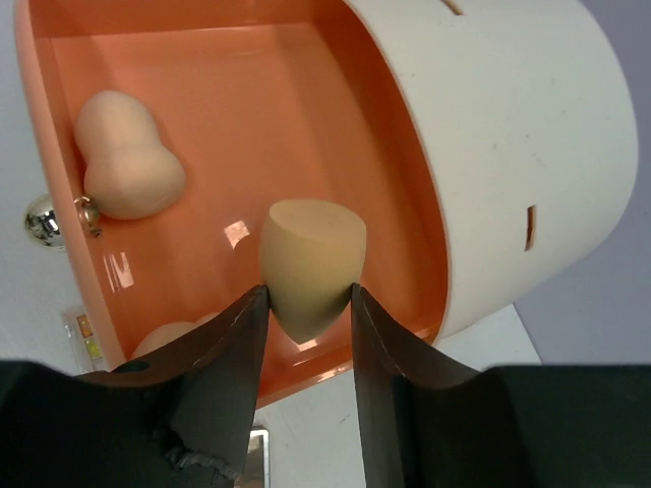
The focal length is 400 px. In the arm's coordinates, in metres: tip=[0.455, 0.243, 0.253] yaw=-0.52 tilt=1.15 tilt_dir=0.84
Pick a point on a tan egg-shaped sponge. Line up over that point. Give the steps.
Tan egg-shaped sponge: pixel (310, 266)
Where the gripper would land: (308, 294)
Gap right in the picture ~ -0.008 m
Gap up in the picture ~ 0.007 m
Picture right, in the arm's axes = (cos(yaw), sin(yaw)) = (cos(-0.52), sin(-0.52)) = (0.868, -0.497)
Picture up, in the arm's axes = (-sin(yaw), cos(yaw)) = (0.497, 0.868)
Move = gap right * picture right + gap up * picture up = -0.008 * (0.868, -0.497) + 0.007 * (0.497, 0.868) = (-0.003, 0.010) m
Target = tip + move = (0.455, 0.243) + (-0.003, 0.010) = (0.452, 0.253) m
Distance to move = sqrt((-0.003)**2 + 0.010**2) = 0.010 m
Lined up before moving (within 0.02 m)? 0.010 < 0.02, so yes
